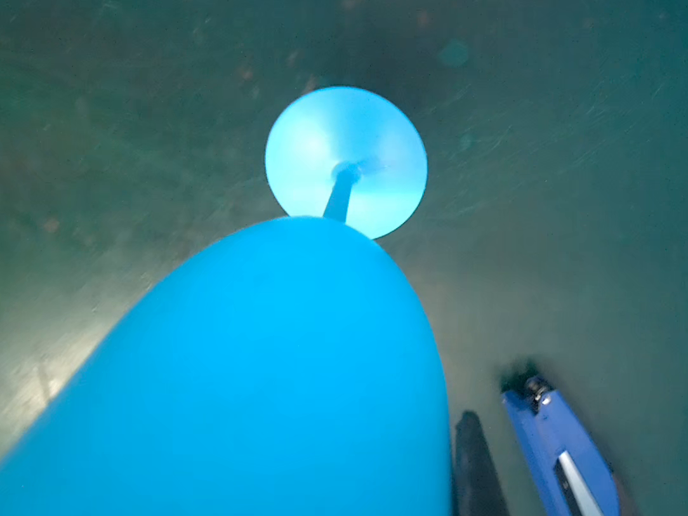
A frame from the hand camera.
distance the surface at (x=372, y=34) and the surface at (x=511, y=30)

Approximately 0.092 metres.

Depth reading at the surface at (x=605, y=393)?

Approximately 0.315 metres.

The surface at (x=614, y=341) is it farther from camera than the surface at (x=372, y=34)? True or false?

True.

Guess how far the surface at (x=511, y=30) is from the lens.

Approximately 0.251 metres.

